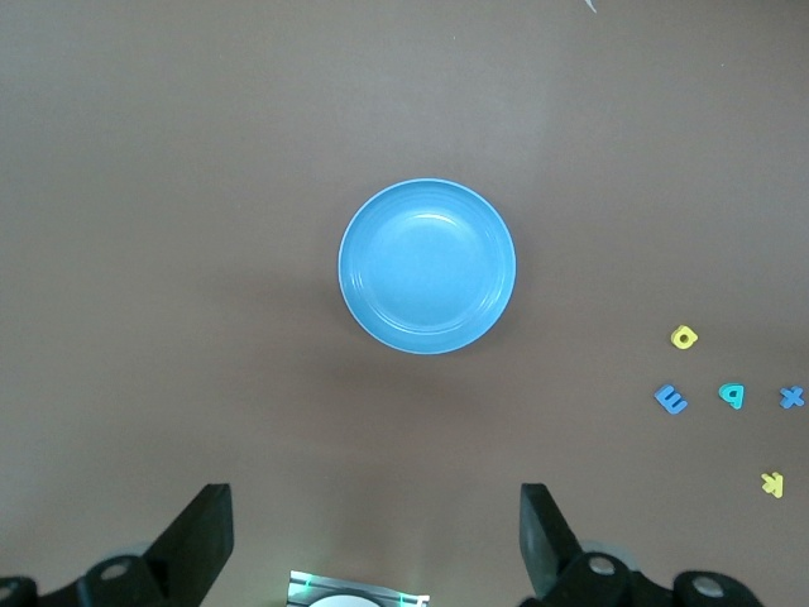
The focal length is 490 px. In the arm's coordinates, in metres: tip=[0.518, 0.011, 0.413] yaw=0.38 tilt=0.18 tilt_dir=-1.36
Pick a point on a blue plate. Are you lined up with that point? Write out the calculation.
Blue plate: pixel (427, 262)
Where the gripper would land: (409, 267)
Error right in the image ≈ 0.022 m
Error up in the image ≈ 0.005 m
Image right, in the arm's axes = (cos(yaw), sin(yaw)) = (cos(0.38), sin(0.38)) = (0.929, 0.371)
Image up, in the arm's axes = (-sin(yaw), cos(yaw)) = (-0.371, 0.929)
Move = error right · image right + error up · image up = 0.022 · (0.929, 0.371) + 0.005 · (-0.371, 0.929) = (0.019, 0.013) m
Goal = tip + move = (0.518, 0.011) + (0.019, 0.013) = (0.537, 0.024) m
Distance to move = √(0.019² + 0.013²) = 0.023 m
Lined up (within 0.02 m)? 0.023 ≥ 0.02, so no
